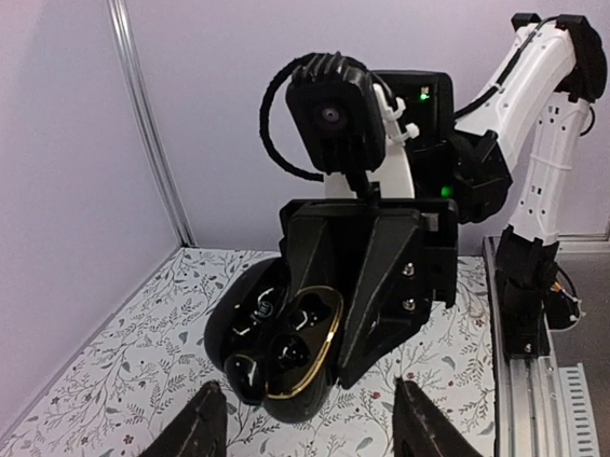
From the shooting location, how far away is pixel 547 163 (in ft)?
1.257

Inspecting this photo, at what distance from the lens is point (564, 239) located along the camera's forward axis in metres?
0.627

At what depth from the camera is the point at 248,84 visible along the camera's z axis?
2.271 feet

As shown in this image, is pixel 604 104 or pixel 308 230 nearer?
pixel 308 230

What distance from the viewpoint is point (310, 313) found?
0.140 m

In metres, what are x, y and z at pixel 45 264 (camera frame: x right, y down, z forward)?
(-0.485, 0.073, 0.572)

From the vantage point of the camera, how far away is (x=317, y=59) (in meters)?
0.147

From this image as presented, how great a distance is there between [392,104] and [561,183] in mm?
354

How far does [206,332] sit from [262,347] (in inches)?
0.77

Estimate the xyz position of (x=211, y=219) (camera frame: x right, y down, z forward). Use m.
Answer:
(-0.237, -0.022, 0.908)

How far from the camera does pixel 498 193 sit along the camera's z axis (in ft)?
0.907

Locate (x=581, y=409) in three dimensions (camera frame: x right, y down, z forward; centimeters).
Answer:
(34.6, 23.3, 33.6)

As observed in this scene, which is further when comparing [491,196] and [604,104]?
[604,104]

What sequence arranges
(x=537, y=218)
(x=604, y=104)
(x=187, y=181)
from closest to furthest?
1. (x=537, y=218)
2. (x=604, y=104)
3. (x=187, y=181)

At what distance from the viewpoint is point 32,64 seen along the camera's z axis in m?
0.508

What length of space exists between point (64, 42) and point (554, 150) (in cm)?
86.3

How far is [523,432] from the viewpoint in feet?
1.124

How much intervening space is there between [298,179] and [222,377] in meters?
0.429

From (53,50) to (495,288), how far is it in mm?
933

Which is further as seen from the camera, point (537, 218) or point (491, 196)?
point (537, 218)

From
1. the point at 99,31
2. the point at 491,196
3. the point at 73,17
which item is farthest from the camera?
the point at 99,31

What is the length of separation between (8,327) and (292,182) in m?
0.635

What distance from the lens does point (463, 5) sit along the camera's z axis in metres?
0.495
